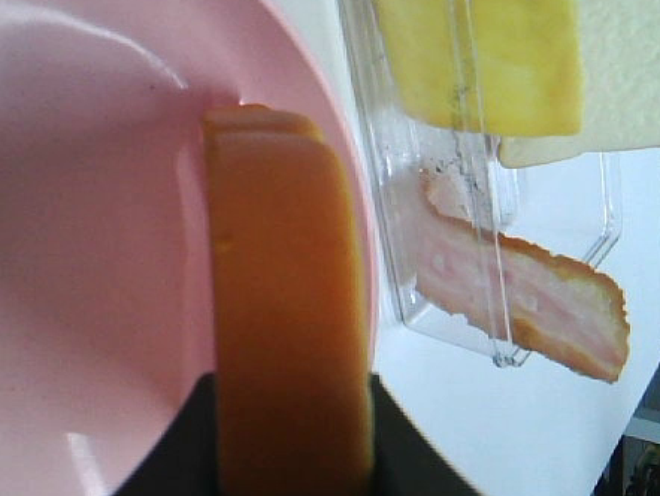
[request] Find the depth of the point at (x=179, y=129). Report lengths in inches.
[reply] 7.9 in
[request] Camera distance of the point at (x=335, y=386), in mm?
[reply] 86 mm
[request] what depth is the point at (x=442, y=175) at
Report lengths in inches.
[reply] 10.8 in
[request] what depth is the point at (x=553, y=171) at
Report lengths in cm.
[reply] 39.8 cm
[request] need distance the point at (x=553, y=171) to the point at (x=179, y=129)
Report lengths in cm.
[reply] 25.4 cm
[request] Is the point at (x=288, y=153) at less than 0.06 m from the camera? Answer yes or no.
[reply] no
